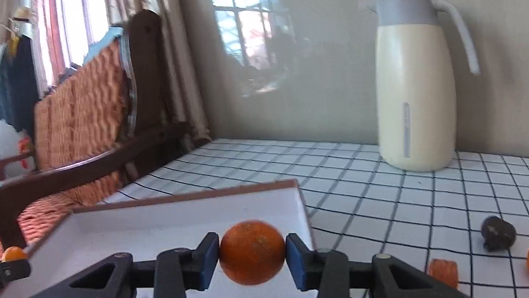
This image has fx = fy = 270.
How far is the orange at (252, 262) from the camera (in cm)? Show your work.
Physical size ≈ 3.2 cm
Edge pixels: (252, 220), (252, 285)
Apparent size = 285 - 220 = 65 px
Depth = focal length · physical size / apparent size = 270 · 3.2 / 65 = 13.3 cm
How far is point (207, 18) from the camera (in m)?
0.630
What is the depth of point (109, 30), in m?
0.721
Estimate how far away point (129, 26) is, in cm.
58.1
